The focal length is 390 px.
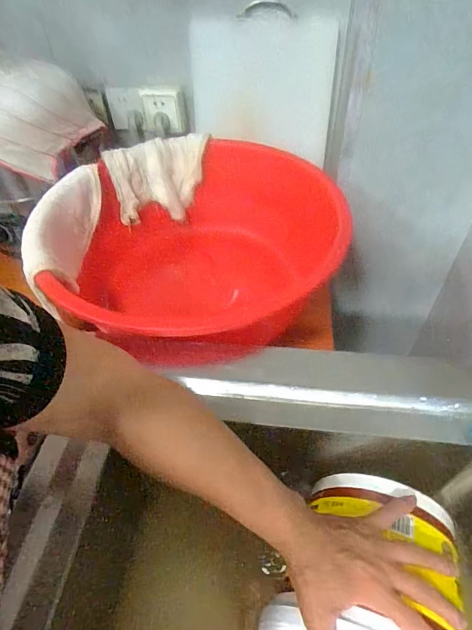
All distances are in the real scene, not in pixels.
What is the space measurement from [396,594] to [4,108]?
73.3cm

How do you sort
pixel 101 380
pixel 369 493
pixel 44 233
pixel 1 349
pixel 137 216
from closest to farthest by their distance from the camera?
1. pixel 1 349
2. pixel 101 380
3. pixel 369 493
4. pixel 44 233
5. pixel 137 216

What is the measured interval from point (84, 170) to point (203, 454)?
0.479 metres

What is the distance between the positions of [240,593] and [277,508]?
0.611ft

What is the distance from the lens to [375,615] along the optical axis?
0.339m

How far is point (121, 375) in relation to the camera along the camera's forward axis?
0.308m

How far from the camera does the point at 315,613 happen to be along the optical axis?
0.325 m

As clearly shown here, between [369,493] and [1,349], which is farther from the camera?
[369,493]

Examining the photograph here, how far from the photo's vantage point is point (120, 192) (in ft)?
2.215

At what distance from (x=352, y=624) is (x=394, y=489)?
0.142 m

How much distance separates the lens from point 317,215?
2.417 feet

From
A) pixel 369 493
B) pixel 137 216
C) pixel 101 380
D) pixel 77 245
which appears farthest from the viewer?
pixel 137 216

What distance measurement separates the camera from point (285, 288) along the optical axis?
860 millimetres

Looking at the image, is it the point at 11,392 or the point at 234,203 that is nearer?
the point at 11,392

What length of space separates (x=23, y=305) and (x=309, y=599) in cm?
32.7

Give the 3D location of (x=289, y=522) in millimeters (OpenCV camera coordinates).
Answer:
(49, 191, 359)

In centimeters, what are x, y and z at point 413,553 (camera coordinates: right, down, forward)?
(16.8, 22.6, 37.0)

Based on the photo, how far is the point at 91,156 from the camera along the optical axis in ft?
2.057

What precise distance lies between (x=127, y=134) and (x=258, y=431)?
0.624 meters

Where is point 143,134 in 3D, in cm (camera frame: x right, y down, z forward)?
(-17.6, -34.3, 74.4)

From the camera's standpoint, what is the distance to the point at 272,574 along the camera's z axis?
1.545 feet

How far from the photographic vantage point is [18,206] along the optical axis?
2.144 ft

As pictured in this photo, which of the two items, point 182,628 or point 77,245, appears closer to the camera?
point 182,628
